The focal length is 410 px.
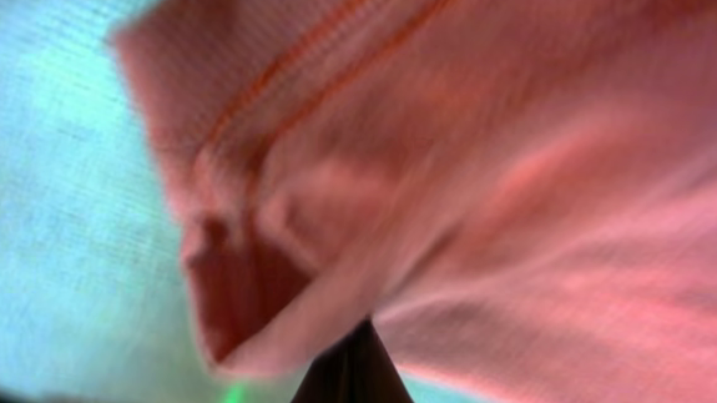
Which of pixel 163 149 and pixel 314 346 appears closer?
pixel 163 149

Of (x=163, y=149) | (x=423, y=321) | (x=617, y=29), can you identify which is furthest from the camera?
(x=423, y=321)

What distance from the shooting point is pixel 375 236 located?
0.282 ft

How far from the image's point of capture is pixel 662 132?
0.226ft

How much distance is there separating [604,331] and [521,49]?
7.3 cm

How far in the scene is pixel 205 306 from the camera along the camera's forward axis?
0.365 ft

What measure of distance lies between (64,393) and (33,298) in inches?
3.69

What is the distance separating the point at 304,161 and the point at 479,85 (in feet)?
0.12

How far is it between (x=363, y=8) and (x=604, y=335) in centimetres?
9.3

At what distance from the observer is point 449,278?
0.09 m

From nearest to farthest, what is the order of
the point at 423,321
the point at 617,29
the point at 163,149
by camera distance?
the point at 617,29 < the point at 163,149 < the point at 423,321

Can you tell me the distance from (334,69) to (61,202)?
0.08 meters

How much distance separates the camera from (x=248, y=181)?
0.277 ft

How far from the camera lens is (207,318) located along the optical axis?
114mm

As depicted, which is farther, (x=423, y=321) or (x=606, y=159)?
(x=423, y=321)

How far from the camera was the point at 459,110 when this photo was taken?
7.1 centimetres

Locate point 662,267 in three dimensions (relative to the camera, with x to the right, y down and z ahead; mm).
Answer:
(65, 14, 85)

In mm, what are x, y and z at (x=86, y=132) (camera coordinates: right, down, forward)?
(-56, -14, 82)

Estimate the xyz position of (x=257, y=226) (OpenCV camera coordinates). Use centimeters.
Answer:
(-2.2, 0.6, 9.0)

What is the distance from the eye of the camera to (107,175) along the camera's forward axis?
0.09m

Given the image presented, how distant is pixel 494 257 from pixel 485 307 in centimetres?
1.7

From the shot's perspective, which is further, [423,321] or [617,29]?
[423,321]

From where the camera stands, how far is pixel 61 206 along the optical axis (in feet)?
0.33
